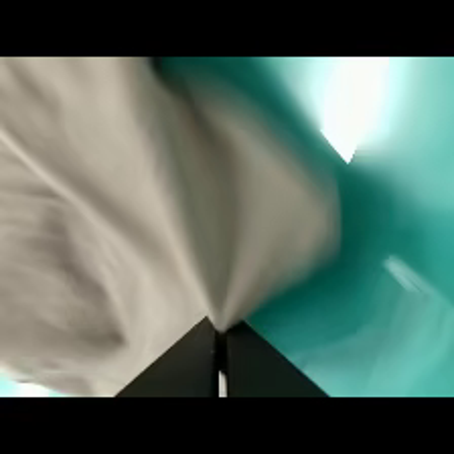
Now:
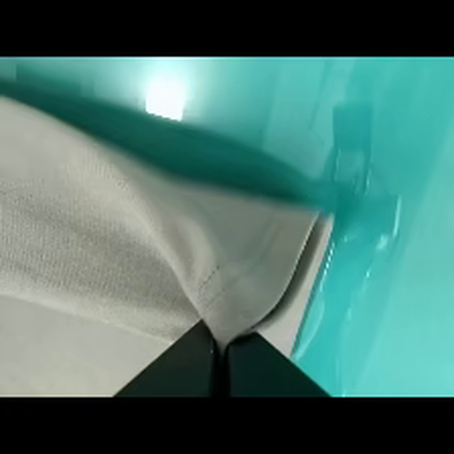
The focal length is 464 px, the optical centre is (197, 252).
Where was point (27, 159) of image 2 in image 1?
out of view
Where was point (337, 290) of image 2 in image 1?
out of view
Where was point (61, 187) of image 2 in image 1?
out of view
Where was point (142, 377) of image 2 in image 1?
on the gripper
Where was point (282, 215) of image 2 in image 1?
out of view
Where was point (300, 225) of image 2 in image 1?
out of view
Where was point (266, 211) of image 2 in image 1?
out of view
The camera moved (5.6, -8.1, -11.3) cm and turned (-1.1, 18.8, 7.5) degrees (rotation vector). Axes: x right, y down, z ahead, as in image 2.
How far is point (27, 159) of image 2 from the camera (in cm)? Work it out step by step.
Match in image 1: out of view, so can't triangulate
Depth by eye ≈ 28.6 cm
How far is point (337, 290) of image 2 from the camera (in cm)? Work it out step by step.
Match in image 1: out of view, so can't triangulate
Depth by eye ≈ 28.9 cm
